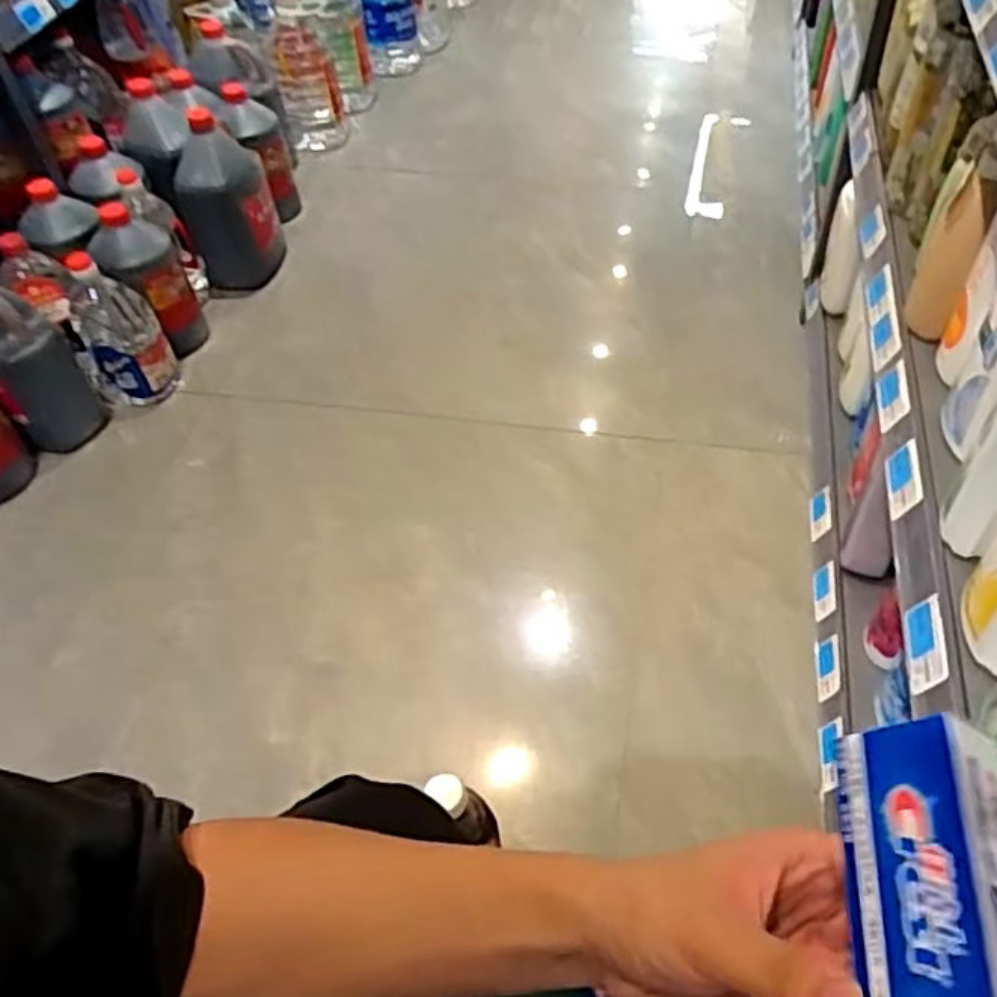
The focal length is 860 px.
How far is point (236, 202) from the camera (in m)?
1.577
